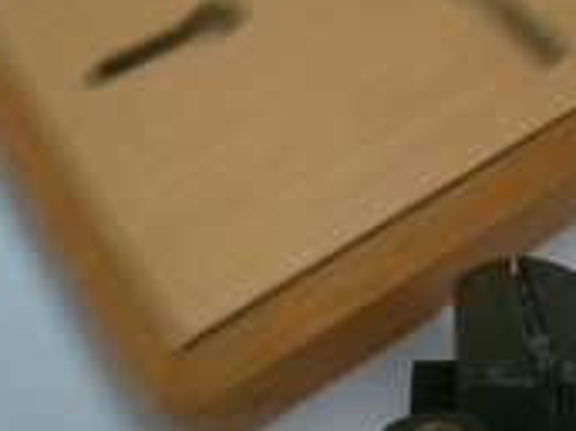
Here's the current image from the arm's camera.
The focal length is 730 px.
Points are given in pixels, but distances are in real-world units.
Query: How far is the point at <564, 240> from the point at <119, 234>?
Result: 3.0 inches
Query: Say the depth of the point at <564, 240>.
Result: 5.1 inches
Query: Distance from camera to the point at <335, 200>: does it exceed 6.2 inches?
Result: No
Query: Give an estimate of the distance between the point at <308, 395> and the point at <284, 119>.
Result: 1.8 inches
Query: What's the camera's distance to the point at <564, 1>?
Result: 5.1 inches
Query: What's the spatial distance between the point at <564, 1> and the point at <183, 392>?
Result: 3.7 inches
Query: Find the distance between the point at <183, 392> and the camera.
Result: 4.1 inches
